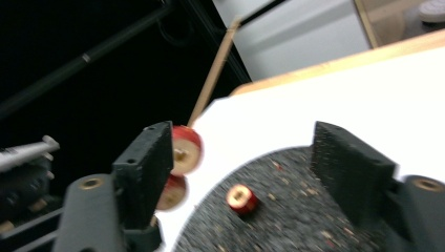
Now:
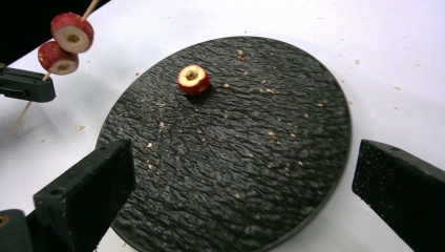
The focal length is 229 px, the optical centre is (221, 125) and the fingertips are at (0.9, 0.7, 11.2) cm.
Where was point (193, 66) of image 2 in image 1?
[239, 187]
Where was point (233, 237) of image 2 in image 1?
out of view
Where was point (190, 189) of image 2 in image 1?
out of view
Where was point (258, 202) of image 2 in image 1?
out of view
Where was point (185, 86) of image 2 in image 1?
[235, 207]
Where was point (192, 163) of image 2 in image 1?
out of view
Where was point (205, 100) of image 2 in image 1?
[256, 215]
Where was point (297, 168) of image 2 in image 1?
out of view
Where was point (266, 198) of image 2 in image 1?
out of view
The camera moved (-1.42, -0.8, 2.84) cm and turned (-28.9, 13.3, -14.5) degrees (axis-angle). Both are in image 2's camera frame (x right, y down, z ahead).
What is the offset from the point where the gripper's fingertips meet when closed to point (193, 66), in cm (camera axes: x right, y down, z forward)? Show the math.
In image 1: (239, 187)
Lens distortion: small
With the camera's turn undone = (239, 187) rotated by (28.9, -13.3, 14.5) degrees = (184, 65)
Parallax in x = 184 − 193 = -9 px, too small to triangulate
Depth ≈ 21.9 cm
Right of the camera = (x − centre x) × depth ÷ focal length = (193 − 221) × 21.9 ÷ 229 = -2.7 cm
Down from the camera = (y − centre y) × depth ÷ focal length = (66 − 125) × 21.9 ÷ 229 = -5.6 cm
Offset = (right, down, depth) − fingertips = (-2.7, -5.6, 21.9) − (0.9, 0.7, 11.2) = (-3.6, -6.3, 10.7) cm
Would the fingertips close on that exact spot? no
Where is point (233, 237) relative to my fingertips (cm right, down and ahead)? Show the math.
In image 1: out of view, so can't triangulate
Depth ≈ 13.6 cm
Right of the camera = (x − centre x) × depth ÷ focal length = (233 − 221) × 13.6 ÷ 229 = 0.7 cm
Down from the camera = (y − centre y) × depth ÷ focal length = (237 − 125) × 13.6 ÷ 229 = 6.7 cm
Offset = (right, down, depth) − fingertips = (0.7, 6.7, 13.6) − (0.9, 0.7, 11.2) = (-0.2, 6.0, 2.4) cm
Would the fingertips close on that exact spot? no
